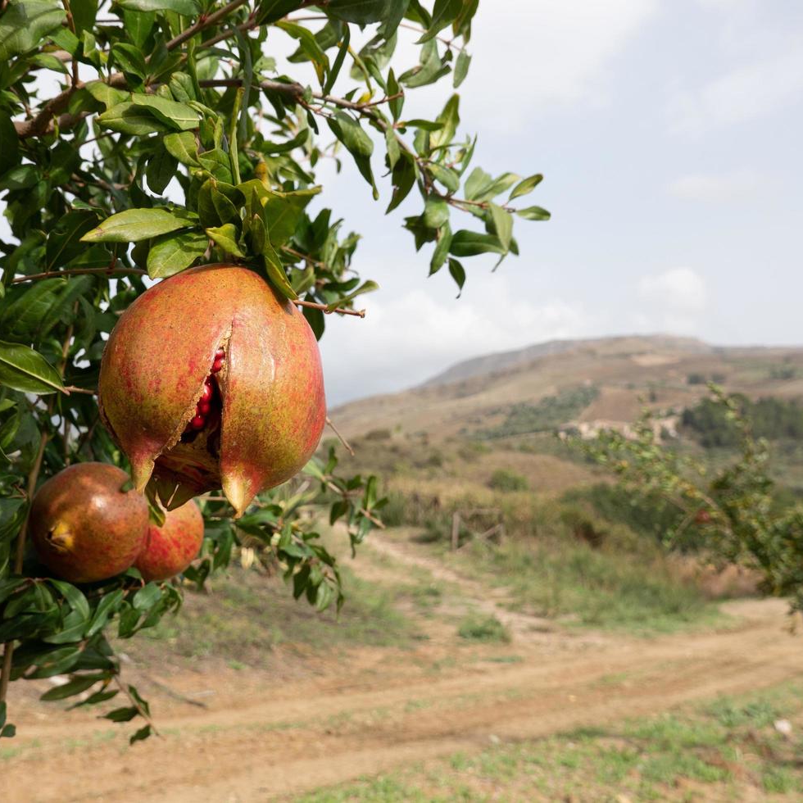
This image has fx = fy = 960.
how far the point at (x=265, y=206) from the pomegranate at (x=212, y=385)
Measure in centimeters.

8.8 cm.

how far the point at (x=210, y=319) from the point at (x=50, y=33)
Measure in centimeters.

18.1 cm.

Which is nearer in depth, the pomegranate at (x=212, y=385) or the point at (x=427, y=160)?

The pomegranate at (x=212, y=385).

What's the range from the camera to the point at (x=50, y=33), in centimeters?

49.0 cm.

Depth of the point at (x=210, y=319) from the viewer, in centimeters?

44.0 cm.

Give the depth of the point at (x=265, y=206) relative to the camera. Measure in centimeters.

45.0 cm.

